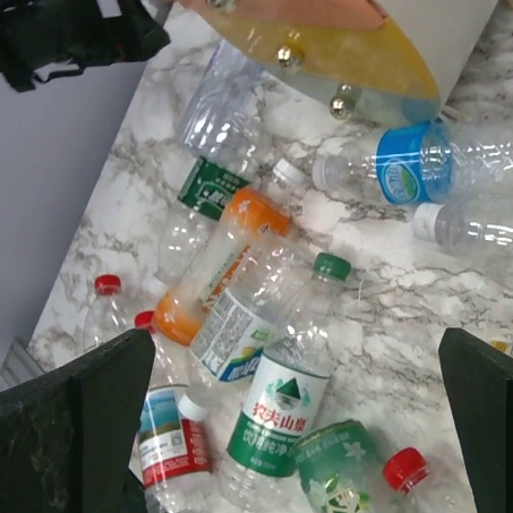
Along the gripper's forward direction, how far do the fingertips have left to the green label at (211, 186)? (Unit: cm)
32.8
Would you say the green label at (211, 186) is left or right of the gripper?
left
